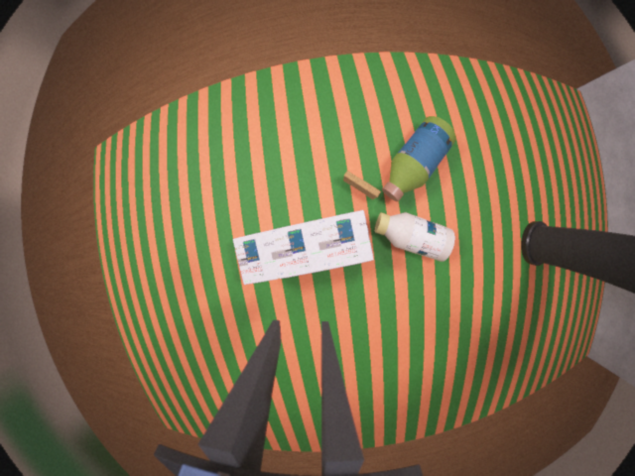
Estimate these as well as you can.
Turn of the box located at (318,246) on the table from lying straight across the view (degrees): 12 degrees
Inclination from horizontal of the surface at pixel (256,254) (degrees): 0 degrees
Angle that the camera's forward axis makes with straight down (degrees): 6 degrees
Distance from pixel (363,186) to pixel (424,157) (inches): 4 inches
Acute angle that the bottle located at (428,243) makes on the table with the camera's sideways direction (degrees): 17 degrees
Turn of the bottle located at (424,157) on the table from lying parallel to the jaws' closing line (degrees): 52 degrees
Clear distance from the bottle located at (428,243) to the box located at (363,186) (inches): 1 inch
